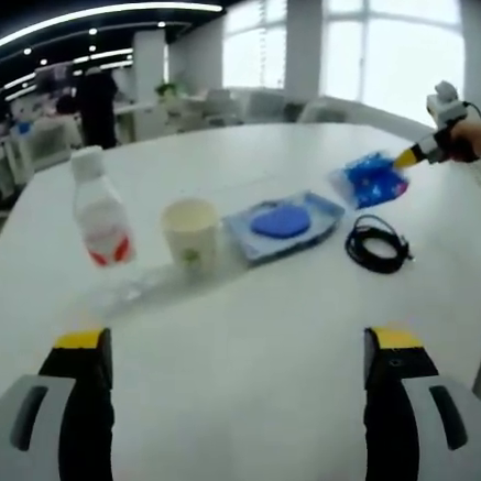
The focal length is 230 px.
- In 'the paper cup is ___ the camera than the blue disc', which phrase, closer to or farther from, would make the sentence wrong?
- farther from
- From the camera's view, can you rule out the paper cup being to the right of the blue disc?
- yes
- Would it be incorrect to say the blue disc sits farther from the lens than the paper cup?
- no
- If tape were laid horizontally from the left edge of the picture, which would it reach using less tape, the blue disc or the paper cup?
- the paper cup
